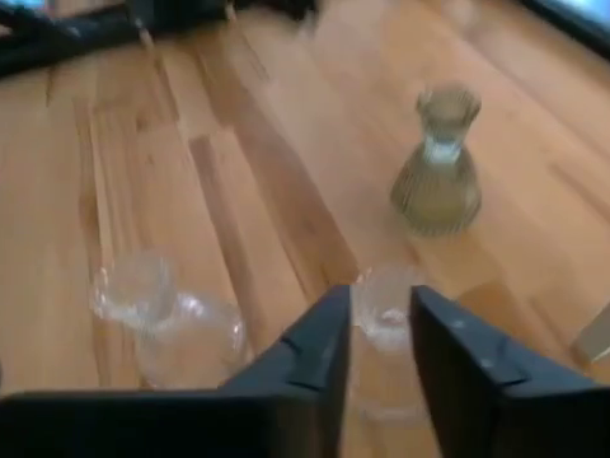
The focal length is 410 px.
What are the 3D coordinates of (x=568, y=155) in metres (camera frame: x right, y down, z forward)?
(0.217, -0.060, 0.316)

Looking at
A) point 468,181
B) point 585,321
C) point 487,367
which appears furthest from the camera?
point 468,181

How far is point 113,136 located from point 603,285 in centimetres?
43.6

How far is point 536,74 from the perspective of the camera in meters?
0.380

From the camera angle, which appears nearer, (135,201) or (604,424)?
(604,424)

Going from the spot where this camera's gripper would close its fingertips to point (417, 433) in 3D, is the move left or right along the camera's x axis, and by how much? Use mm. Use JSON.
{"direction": "right", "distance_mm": 40}

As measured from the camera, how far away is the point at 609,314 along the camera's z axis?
7.46 inches

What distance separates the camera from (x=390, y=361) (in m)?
0.245

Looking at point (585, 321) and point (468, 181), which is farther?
point (468, 181)

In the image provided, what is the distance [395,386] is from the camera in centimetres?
23.6

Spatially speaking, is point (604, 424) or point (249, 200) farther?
point (249, 200)

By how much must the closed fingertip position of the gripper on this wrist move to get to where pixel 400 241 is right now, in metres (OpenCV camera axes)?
(0.048, -0.010, 0.188)

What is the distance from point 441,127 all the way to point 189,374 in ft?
0.712

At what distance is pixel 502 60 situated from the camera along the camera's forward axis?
0.399m

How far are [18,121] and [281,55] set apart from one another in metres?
0.285

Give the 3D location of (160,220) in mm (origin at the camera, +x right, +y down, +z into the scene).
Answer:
(-115, -7, 345)

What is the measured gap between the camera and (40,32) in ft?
1.620

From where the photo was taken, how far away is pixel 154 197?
362 millimetres

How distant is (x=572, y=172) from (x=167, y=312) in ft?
1.013

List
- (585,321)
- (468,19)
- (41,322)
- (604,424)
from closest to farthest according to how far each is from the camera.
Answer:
(604,424) < (585,321) < (41,322) < (468,19)

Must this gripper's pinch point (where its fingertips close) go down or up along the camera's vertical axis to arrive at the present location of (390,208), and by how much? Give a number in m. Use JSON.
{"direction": "up", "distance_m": 0.035}

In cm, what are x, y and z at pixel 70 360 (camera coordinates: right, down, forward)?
(-15.3, 8.6, 28.6)

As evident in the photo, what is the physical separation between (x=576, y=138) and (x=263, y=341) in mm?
302

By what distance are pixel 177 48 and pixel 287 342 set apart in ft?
1.672

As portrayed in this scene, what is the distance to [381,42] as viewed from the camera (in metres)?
0.449

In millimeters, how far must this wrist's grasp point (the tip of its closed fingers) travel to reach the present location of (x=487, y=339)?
38

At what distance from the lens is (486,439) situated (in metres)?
0.060
